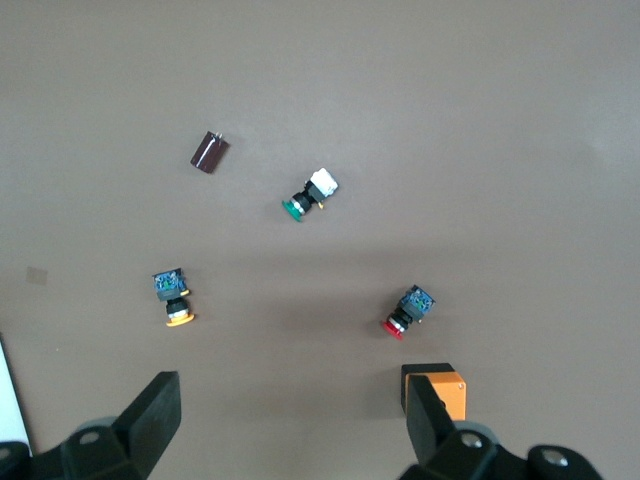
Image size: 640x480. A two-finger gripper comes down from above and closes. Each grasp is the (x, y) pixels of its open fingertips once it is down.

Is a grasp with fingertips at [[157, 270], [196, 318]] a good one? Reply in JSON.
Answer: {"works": true}

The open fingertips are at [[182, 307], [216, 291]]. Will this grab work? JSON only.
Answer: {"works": false, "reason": "finger_hits_object"}

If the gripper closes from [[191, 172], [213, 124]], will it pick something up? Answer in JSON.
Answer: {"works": true}

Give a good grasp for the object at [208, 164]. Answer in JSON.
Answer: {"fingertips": [[196, 143], [226, 163]]}

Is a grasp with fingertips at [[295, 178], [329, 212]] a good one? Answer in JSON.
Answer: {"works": true}

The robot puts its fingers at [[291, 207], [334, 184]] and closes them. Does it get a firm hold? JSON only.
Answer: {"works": false, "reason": "too_narrow"}

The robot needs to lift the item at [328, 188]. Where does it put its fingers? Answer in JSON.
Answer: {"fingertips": [[297, 180], [325, 211]]}

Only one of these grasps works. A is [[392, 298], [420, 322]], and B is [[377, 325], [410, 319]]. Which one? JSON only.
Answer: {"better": "A", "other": "finger_hits_object"}

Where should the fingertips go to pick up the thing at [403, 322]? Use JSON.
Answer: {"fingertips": [[383, 302], [419, 329]]}

